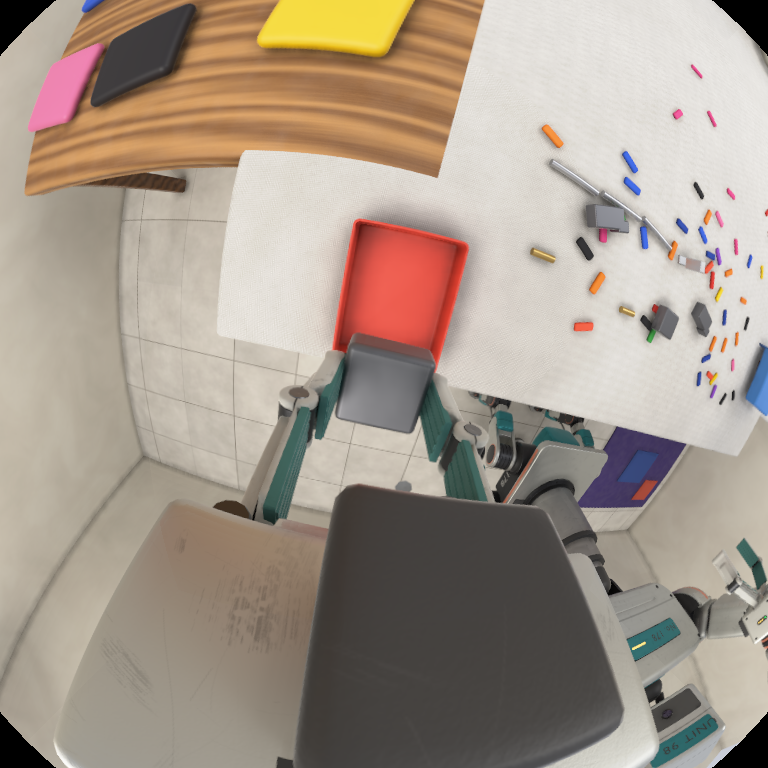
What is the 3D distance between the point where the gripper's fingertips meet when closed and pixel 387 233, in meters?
0.28

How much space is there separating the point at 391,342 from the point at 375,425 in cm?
5.0

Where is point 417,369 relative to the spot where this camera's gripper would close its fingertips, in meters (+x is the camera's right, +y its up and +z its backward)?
(0.019, 0.013, 0.008)

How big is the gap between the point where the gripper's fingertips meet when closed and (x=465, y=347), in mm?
302

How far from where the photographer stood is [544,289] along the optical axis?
0.40 meters

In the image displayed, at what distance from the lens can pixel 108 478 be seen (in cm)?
117.9

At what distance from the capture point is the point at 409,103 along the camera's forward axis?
285mm

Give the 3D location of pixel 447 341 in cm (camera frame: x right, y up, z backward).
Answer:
(9.3, 6.3, -43.9)

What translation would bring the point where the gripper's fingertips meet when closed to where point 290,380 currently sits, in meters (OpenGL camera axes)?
(-0.410, 0.021, -1.120)

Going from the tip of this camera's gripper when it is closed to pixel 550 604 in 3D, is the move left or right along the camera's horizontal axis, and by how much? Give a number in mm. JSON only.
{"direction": "right", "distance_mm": 18}

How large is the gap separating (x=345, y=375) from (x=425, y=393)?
0.05 metres

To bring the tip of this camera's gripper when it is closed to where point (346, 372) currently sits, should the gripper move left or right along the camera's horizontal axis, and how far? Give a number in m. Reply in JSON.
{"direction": "left", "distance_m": 0.020}

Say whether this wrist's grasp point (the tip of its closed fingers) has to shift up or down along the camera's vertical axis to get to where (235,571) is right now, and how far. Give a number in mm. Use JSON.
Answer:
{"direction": "down", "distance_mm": 24}

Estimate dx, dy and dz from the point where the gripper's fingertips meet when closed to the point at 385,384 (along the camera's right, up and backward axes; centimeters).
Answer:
(0.1, 0.5, 0.4)

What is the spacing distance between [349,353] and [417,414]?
0.176 ft

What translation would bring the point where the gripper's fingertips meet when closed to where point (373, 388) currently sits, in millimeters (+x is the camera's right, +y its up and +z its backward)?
(-5, 3, 3)

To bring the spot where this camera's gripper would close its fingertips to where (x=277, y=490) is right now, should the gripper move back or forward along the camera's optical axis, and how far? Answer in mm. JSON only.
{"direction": "back", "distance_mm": 95}

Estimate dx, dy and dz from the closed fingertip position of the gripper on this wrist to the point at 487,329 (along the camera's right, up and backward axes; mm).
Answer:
(154, 86, -256)

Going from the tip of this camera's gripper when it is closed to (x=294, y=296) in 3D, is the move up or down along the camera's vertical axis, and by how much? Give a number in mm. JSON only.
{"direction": "up", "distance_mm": 130}

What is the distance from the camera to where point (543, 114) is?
0.28 m
